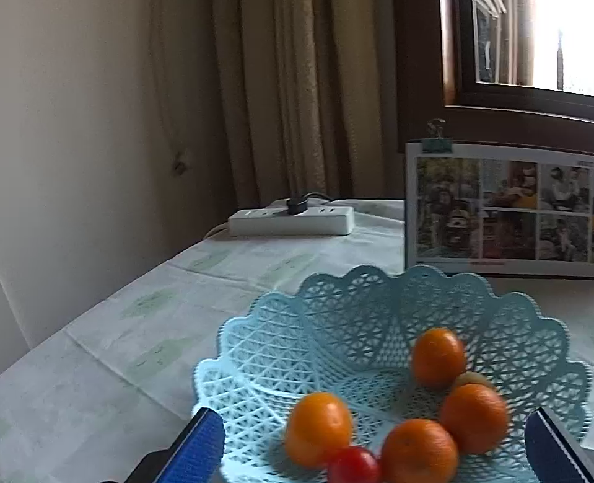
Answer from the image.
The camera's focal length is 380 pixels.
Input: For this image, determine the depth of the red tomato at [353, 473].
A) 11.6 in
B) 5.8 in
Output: B) 5.8 in
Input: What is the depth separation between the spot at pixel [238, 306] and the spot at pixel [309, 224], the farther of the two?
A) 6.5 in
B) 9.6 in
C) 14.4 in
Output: A) 6.5 in
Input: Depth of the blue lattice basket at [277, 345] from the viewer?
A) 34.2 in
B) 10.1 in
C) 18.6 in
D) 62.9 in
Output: B) 10.1 in
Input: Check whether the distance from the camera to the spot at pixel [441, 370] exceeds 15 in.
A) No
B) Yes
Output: A) No
